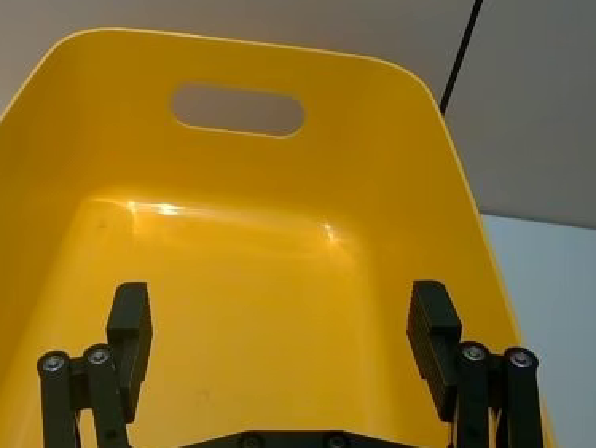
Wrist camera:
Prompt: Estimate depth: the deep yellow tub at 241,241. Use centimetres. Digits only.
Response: 39.6

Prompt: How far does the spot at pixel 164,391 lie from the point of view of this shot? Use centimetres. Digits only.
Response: 31.2

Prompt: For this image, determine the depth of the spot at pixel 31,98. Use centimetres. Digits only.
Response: 28.5

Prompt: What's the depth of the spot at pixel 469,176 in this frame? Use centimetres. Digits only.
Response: 43.2

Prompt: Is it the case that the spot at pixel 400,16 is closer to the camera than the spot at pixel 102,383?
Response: no

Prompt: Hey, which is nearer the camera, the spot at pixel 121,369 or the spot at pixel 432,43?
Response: spot at pixel 121,369

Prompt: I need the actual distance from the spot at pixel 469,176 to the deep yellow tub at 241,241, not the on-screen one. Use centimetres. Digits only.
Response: 16.1

